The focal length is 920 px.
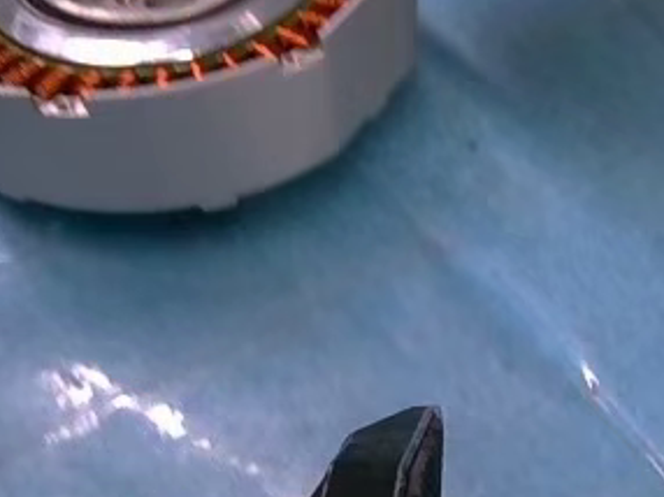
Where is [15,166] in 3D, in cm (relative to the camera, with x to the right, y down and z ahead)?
(-4.9, -1.2, 15.6)

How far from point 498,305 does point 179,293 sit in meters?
0.054

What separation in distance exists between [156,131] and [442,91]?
2.60 inches

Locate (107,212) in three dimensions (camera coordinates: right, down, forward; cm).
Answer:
(-3.6, -0.5, 15.8)

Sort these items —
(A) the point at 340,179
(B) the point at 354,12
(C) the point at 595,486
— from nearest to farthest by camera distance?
(C) the point at 595,486 → (B) the point at 354,12 → (A) the point at 340,179

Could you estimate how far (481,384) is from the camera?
14.1cm

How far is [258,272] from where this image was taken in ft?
0.529

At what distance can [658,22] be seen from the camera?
19.7cm

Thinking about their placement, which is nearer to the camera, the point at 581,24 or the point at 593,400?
the point at 593,400

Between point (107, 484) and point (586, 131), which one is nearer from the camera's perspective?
point (107, 484)

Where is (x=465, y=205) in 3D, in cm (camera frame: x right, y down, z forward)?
(2.5, -0.8, 16.7)

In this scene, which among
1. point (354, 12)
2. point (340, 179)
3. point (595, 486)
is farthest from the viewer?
point (340, 179)

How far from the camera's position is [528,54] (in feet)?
0.635

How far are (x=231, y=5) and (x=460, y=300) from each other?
2.46 inches

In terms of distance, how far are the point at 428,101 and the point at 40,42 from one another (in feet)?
0.233

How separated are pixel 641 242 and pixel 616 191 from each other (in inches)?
0.51

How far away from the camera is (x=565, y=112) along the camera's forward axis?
0.181 m

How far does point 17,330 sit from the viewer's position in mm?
158

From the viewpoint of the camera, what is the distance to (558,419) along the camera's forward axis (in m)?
0.136

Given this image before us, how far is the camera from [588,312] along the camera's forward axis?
148 mm

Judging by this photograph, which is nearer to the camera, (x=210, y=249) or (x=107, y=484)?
(x=107, y=484)

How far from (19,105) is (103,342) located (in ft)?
0.126

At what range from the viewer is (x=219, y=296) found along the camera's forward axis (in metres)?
0.158
